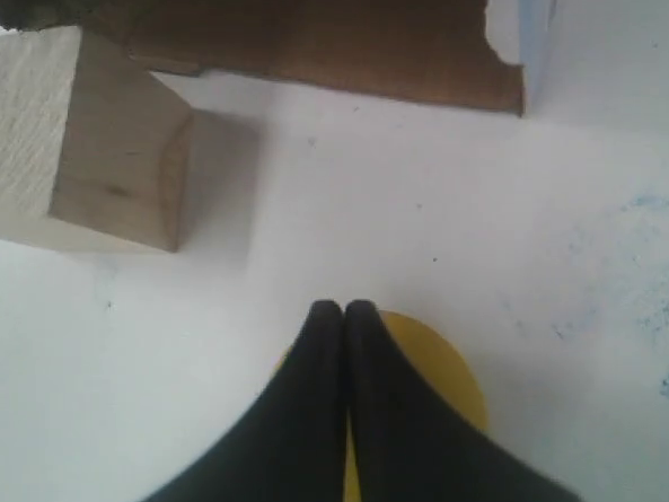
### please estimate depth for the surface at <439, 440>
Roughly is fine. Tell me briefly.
Somewhere near 0.08 m.

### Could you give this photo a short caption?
Gripper above a white work surface

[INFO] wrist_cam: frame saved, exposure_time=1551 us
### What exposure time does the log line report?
1551 us

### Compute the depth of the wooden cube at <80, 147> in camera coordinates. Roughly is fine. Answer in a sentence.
I'd say 0.17 m.

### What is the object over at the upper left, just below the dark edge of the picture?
It is a light-coloured wooden block.

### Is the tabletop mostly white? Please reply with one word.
Yes

